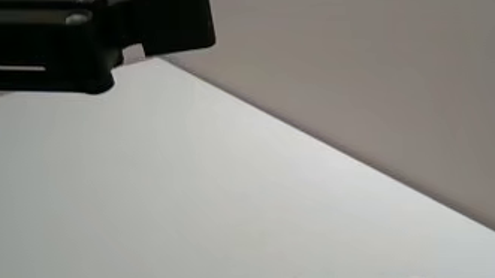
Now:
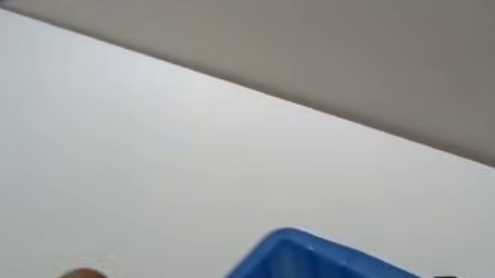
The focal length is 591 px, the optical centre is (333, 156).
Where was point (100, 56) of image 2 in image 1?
[245, 117]
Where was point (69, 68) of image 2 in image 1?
[216, 123]
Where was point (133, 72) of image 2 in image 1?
[271, 136]
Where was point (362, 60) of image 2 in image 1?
[486, 159]
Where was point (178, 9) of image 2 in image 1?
[321, 86]
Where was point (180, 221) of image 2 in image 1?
out of view
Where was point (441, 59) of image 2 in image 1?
out of view
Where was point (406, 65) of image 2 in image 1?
out of view
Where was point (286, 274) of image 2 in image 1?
out of view
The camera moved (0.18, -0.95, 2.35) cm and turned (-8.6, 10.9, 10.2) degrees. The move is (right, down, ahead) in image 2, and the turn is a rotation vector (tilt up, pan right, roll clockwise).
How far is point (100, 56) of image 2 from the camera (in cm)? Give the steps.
Match in image 1: (245, 117)
Lens distortion: small
Without the rotation = (245, 117) rotated by (8.6, -10.9, -10.2) degrees = (108, 50)
Parallax in x = 108 - 100 = 8 px, too small to triangulate
Depth by eye ~ 66.3 cm
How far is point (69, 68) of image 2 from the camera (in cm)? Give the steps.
Match in image 1: (216, 123)
Lens distortion: small
Without the rotation = (216, 123) rotated by (8.6, -10.9, -10.2) degrees = (77, 62)
Parallax in x = 77 - 69 = 8 px, too small to triangulate
Depth by eye ~ 64.7 cm
